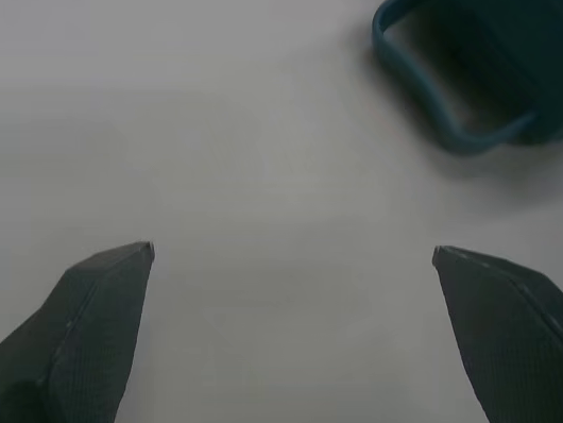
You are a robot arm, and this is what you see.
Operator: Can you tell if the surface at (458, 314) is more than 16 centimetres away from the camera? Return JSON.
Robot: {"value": false}
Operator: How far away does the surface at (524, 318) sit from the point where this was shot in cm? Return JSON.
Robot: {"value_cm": 7.0}
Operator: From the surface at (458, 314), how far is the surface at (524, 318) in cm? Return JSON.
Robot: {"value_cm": 2.1}
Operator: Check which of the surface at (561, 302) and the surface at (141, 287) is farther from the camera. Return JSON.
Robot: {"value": "surface at (141, 287)"}
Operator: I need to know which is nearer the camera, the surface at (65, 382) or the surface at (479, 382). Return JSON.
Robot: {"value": "surface at (65, 382)"}
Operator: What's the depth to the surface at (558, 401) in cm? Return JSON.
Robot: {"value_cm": 6.2}
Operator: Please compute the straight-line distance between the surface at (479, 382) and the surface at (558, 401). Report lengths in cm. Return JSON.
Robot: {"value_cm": 1.9}
